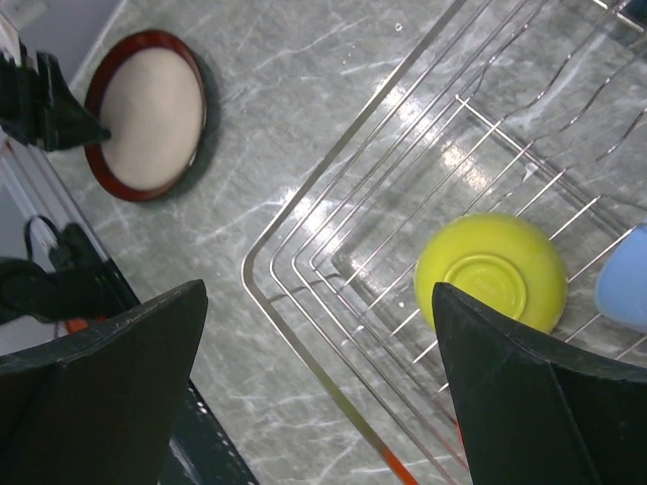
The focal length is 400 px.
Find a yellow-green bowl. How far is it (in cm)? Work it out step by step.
Location: (493, 274)
Edges: (416, 268), (564, 275)
Span in the image = sqrt((564 - 416)^2 + (275 - 268)^2) = 148 px
Physical span ≈ 9.9 cm
Depth = focal length * physical span / span in the image = 400 * 9.9 / 148 = 26.8 cm
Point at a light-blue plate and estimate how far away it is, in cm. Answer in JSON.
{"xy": [626, 278], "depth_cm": 23.1}
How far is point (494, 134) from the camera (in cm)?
33.5
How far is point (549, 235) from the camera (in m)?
0.319
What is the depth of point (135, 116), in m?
0.499
